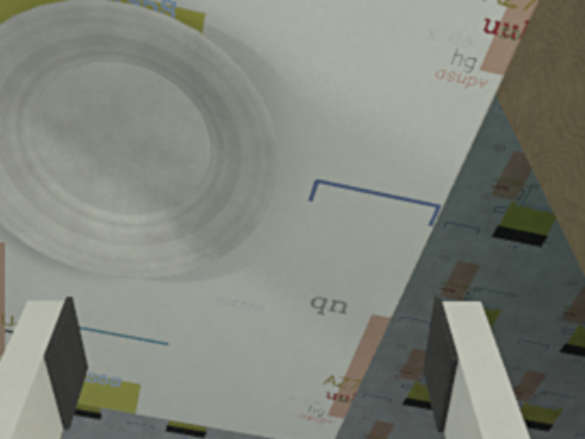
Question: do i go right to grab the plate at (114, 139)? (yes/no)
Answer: No.

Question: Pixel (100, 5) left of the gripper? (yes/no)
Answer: Yes.

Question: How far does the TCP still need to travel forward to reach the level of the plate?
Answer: 22.9 cm.

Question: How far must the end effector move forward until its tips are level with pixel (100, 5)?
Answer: 21.1 cm.

